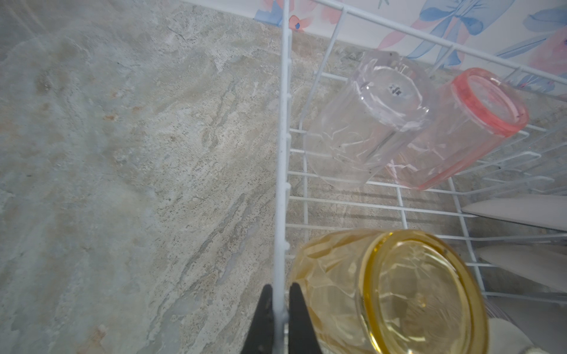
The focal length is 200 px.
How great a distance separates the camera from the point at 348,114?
0.484 feet

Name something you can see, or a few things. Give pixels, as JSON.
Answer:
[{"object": "clear cup", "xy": [368, 122]}]

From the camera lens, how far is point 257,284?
0.181m

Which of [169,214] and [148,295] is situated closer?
[148,295]

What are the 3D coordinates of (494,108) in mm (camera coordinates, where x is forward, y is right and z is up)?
(159, 173, 55)

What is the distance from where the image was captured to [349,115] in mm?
147

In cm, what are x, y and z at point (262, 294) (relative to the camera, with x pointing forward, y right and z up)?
(8.5, -0.7, -4.5)

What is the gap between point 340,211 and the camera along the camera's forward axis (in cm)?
22.5

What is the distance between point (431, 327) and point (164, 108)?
0.896 feet

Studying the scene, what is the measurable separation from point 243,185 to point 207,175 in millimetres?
38

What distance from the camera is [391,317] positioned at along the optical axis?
87 mm

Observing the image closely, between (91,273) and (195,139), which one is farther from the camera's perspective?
(195,139)

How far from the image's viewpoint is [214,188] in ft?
0.663

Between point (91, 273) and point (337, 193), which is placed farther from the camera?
point (337, 193)

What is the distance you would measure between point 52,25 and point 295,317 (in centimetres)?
37.2

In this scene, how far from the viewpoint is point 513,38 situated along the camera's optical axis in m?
0.368

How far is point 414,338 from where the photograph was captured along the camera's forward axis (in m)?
0.086

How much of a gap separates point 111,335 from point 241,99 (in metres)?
0.240
